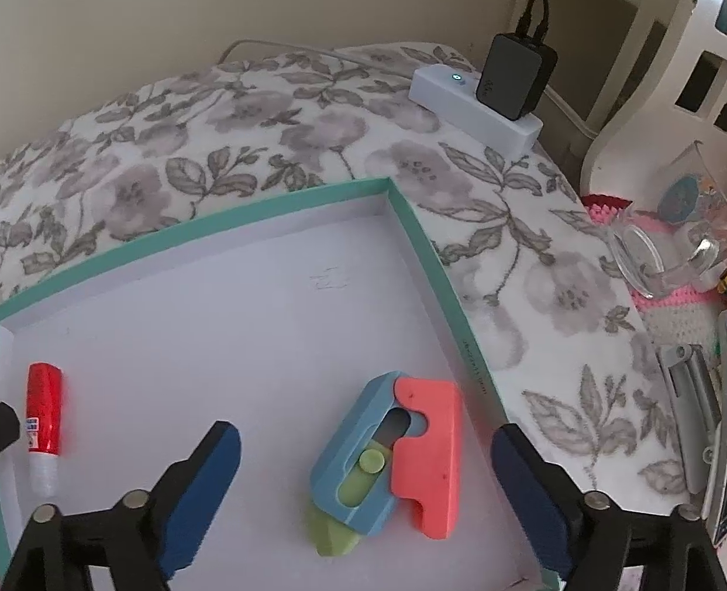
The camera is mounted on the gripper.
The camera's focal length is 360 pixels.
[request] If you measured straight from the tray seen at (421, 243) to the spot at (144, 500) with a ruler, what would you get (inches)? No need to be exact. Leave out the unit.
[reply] 6
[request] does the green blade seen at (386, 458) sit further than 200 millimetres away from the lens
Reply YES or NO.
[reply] NO.
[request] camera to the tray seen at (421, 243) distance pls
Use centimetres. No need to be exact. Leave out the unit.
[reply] 18
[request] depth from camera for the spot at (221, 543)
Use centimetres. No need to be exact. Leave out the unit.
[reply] 13
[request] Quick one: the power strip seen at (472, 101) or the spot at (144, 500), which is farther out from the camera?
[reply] power strip seen at (472, 101)
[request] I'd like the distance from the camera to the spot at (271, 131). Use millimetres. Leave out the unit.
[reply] 258
